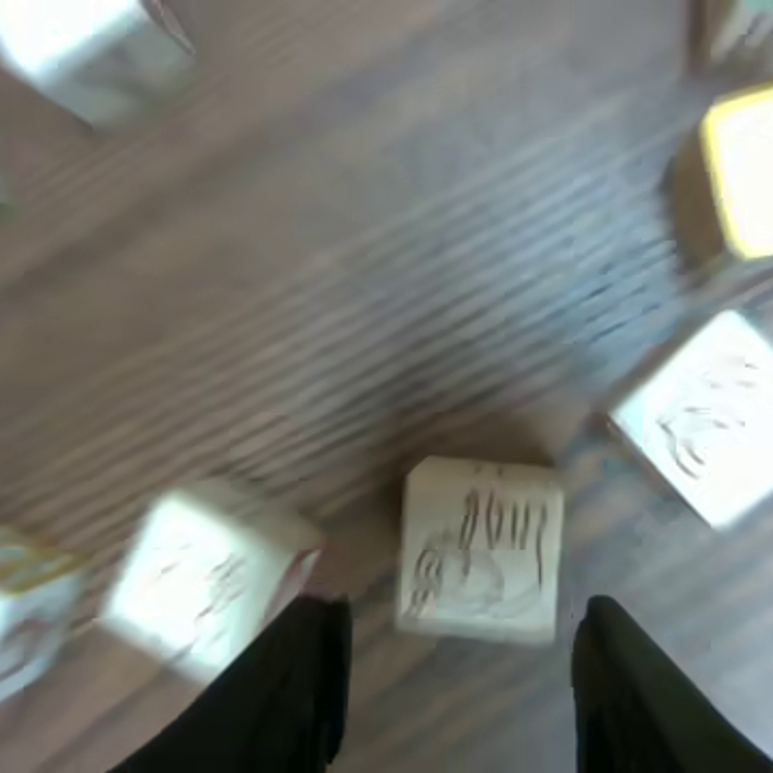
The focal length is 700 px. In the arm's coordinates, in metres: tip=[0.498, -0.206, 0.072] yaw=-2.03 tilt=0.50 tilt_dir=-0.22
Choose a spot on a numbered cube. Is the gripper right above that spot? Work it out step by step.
Numbered cube: at (724, 417)
Where the gripper would land: (459, 569)
Offset right in the image ≈ 0.049 m
Offset up in the image ≈ 0.030 m
Image right, in the arm's axes = (cos(yaw), sin(yaw)) = (cos(-2.03), sin(-2.03)) = (-0.443, -0.896)
Image up, in the arm's axes = (-sin(yaw), cos(yaw)) = (0.896, -0.443)
Move = offset right × image right + offset up × image up = 0.049 × (-0.443, -0.896) + 0.030 × (0.896, -0.443) = (0.005, -0.057) m
New position = tip + move = (0.498, -0.206) + (0.005, -0.057) = (0.503, -0.263) m
Distance to move = √(0.005² + (-0.057)²) = 0.057 m
Lined up (within 0.02 m)? 0.057 ≥ 0.02, so no
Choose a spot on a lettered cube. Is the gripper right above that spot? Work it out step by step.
Lettered cube: at (99, 52)
Where the gripper would land: (459, 569)
Offset right in the image ≈ -0.080 m
Offset up in the image ≈ 0.108 m
Image right, in the arm's axes = (cos(yaw), sin(yaw)) = (cos(-2.03), sin(-2.03)) = (-0.443, -0.896)
Image up, in the arm's axes = (-sin(yaw), cos(yaw)) = (0.896, -0.443)
Move = offset right × image right + offset up × image up = -0.080 × (-0.443, -0.896) + 0.108 × (0.896, -0.443) = (0.132, 0.024) m
New position = tip + move = (0.498, -0.206) + (0.132, 0.024) = (0.630, -0.182) m
Distance to move = √(0.132² + 0.024²) = 0.134 m
Lined up (within 0.02 m)? 0.134 ≥ 0.02, so no
